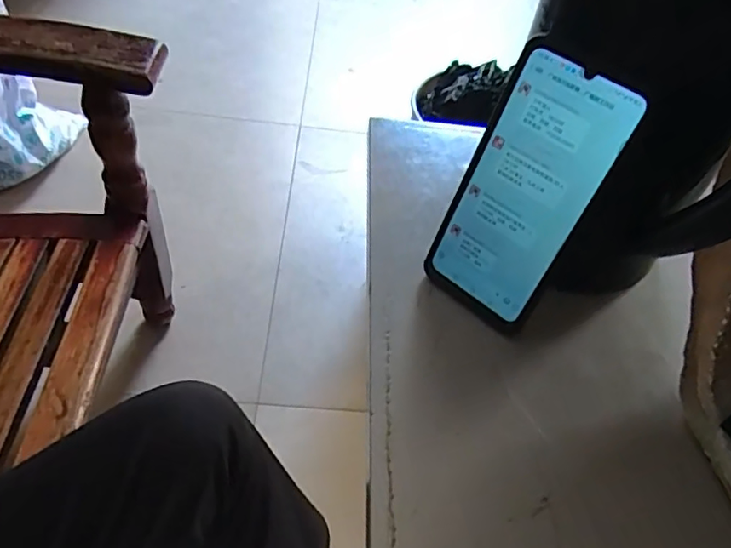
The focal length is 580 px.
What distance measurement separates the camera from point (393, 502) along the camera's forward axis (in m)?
0.301

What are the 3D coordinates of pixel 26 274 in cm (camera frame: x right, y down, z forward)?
(-41.1, 0.1, 70.1)

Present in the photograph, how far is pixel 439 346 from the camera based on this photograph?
37.1cm

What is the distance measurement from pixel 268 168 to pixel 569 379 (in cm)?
112.3

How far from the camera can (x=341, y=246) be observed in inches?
48.64

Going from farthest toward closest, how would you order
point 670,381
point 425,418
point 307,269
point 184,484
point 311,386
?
point 307,269 > point 311,386 > point 184,484 > point 670,381 > point 425,418

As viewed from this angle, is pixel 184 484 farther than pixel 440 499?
Yes

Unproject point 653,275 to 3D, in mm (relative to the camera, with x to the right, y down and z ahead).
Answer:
(220, 1, 440)

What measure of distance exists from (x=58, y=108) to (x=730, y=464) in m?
1.535

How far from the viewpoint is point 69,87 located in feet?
4.402

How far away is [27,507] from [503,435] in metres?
0.337

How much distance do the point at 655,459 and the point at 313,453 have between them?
0.644 m

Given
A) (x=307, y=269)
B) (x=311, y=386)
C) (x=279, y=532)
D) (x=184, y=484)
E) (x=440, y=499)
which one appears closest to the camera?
(x=440, y=499)

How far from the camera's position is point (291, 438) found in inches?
36.03

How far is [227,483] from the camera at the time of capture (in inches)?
18.48

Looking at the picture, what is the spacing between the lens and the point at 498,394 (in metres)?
0.350

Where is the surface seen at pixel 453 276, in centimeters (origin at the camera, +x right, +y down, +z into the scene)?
(6.0, 0.2, 39.3)

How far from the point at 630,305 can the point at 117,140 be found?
23.34 inches

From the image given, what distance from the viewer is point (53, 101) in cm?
139.8

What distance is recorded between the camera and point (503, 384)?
1.167ft

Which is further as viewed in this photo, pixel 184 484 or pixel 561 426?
pixel 184 484

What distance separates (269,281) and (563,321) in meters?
0.811

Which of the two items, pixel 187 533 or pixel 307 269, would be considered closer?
pixel 187 533
